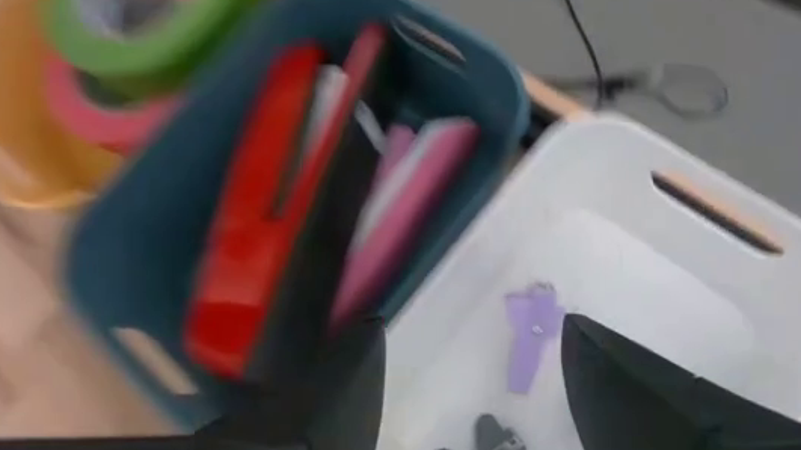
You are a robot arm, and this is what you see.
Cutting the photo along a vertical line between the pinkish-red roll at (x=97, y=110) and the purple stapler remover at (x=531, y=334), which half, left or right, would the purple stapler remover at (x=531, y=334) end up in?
right
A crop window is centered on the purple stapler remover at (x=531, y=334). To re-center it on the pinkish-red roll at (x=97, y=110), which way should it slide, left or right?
left
